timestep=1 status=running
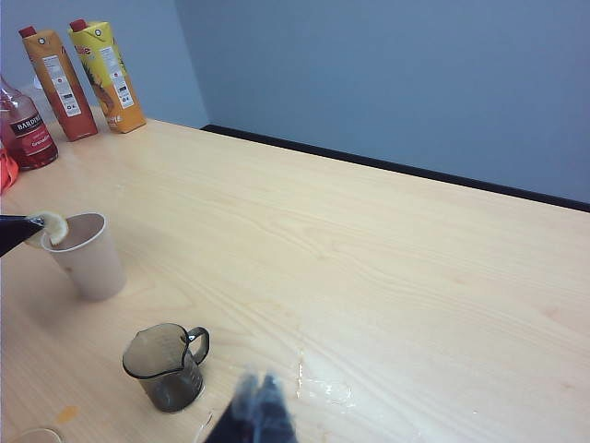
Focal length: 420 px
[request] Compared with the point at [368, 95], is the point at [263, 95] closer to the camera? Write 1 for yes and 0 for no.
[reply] 0
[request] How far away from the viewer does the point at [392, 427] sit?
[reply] 35.5 centimetres.
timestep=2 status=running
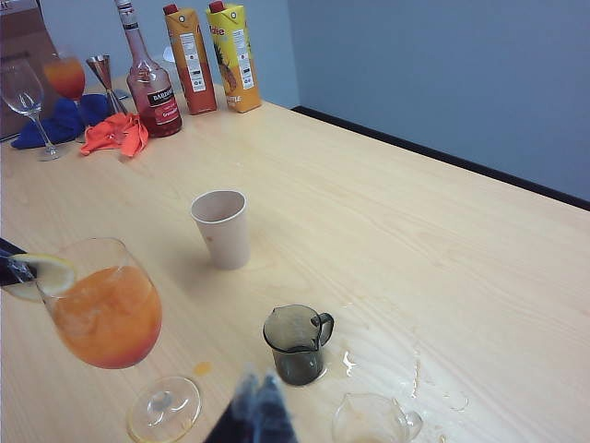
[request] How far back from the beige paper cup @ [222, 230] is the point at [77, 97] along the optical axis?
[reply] 45.7 centimetres.
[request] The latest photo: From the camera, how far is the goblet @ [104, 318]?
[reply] 31.0 centimetres.
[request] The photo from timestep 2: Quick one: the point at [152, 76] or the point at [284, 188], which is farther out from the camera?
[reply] The point at [152, 76].
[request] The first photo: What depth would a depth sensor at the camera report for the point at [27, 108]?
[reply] 85.2 centimetres.
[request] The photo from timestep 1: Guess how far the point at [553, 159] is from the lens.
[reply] 159.5 centimetres.
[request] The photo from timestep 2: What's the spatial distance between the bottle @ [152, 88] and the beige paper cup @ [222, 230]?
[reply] 54.2 centimetres.
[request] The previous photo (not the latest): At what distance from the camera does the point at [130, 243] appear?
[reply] 62.1 centimetres.
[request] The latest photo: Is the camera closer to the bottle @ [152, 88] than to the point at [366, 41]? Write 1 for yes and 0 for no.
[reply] 1
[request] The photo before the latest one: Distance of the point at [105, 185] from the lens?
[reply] 78.2 centimetres.
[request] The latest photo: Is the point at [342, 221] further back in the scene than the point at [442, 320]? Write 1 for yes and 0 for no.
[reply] 1
